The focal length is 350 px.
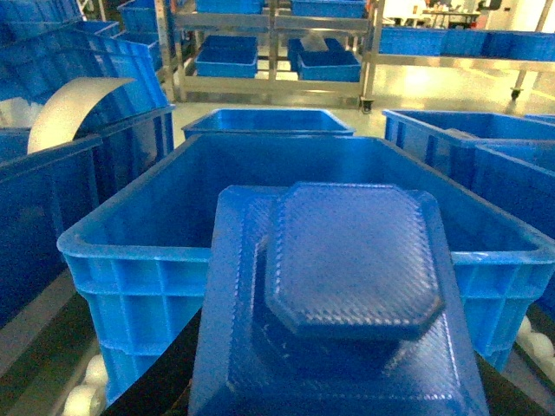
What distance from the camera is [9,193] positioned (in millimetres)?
371

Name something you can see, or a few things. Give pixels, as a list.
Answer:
- blue bin (131, 251)

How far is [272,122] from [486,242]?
31.96 inches

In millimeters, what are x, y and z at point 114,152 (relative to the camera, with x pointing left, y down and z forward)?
(310, -118, 629)

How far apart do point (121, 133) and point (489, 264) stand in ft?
2.17

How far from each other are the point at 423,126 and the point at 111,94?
62.6cm

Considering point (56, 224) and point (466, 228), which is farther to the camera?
point (56, 224)

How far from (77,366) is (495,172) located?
58.9cm

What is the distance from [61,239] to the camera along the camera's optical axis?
0.21 metres

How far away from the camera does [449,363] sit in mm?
61

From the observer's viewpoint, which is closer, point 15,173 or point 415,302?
point 415,302

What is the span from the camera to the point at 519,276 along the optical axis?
0.714ft

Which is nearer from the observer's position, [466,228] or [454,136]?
[466,228]

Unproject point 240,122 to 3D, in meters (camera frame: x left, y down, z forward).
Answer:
(0.131, -0.274, 1.014)

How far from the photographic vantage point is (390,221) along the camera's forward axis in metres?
0.07

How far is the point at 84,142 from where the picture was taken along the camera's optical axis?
0.50 meters

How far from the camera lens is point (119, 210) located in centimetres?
27.0

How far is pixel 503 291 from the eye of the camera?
22.0 centimetres
